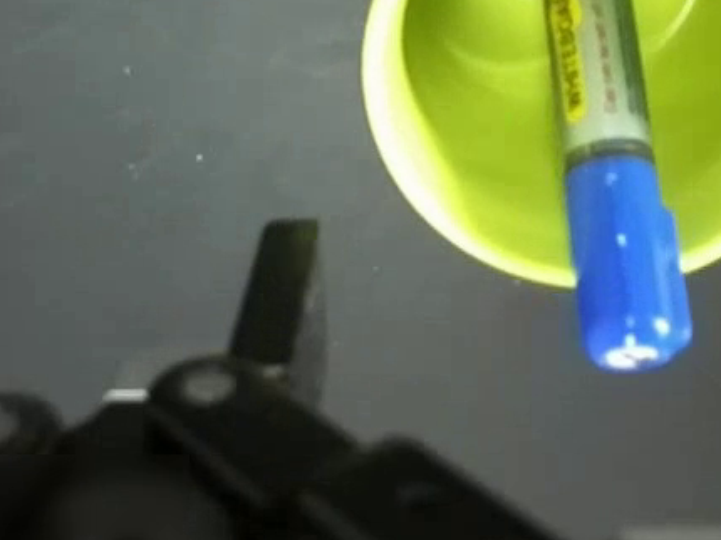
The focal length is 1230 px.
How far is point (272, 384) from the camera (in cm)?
11.7
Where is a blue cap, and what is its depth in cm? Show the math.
Location: (629, 275)
Opposite edges: (606, 157), (643, 368)
Span in the image = √((643 - 606)² + (368 - 157)²) = 214 px
True span ≈ 4.0 cm
Distance from the camera = focal length · true span / span in the image = 1230 · 4.0 / 214 = 23.0 cm
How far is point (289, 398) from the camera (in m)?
0.12
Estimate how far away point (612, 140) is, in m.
0.23
